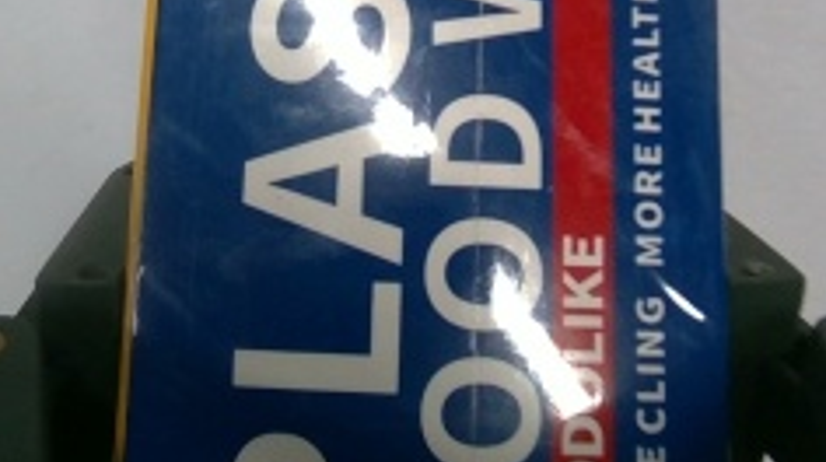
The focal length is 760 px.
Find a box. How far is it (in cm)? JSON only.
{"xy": [421, 411], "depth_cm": 7.0}
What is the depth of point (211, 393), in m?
0.07
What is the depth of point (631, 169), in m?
0.07
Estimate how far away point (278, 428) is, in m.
0.07
